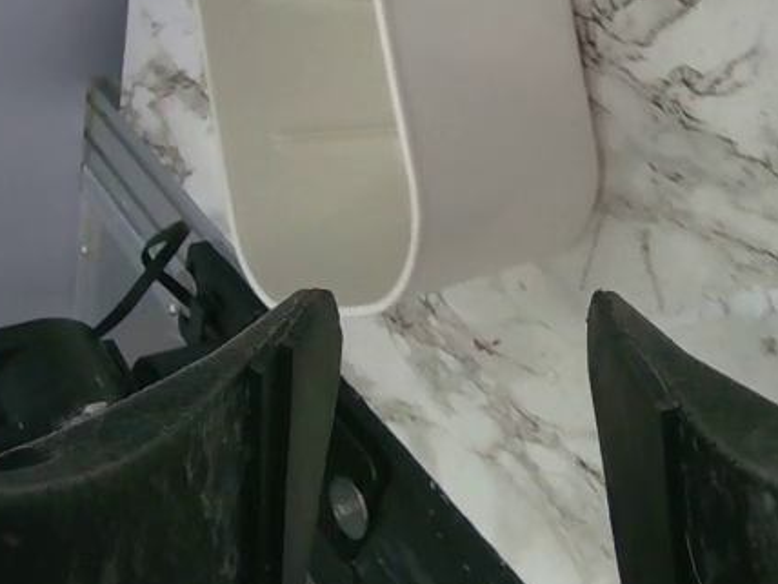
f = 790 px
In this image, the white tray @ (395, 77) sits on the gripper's left.
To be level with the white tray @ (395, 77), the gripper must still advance 6.9 centimeters.
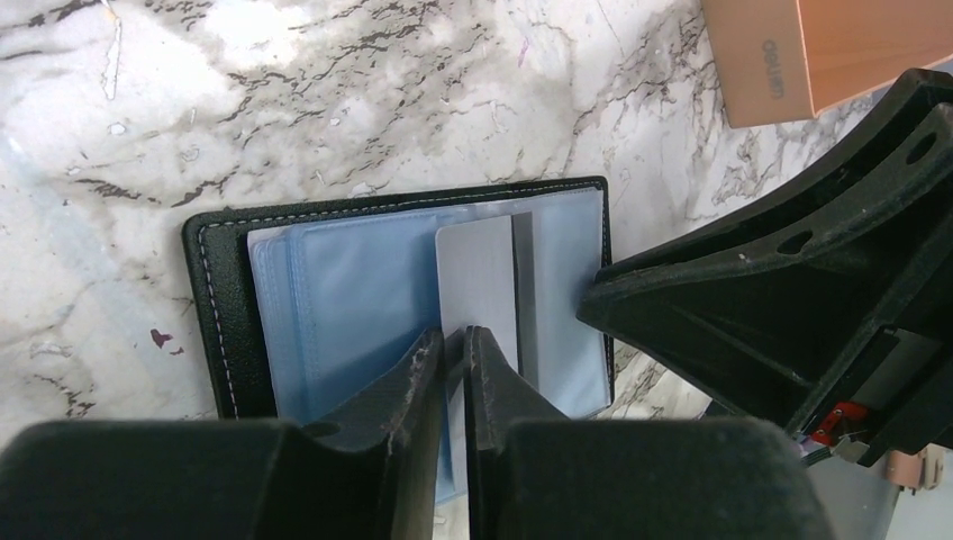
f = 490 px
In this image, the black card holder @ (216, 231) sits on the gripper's left.
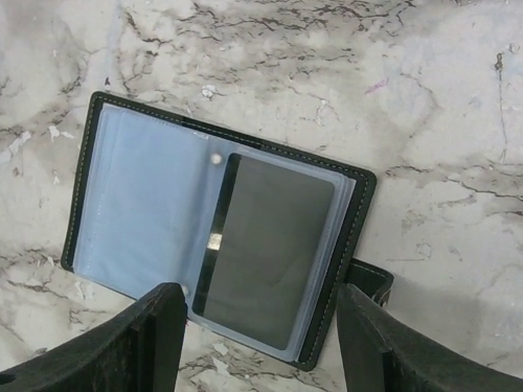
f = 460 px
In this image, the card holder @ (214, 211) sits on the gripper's left.
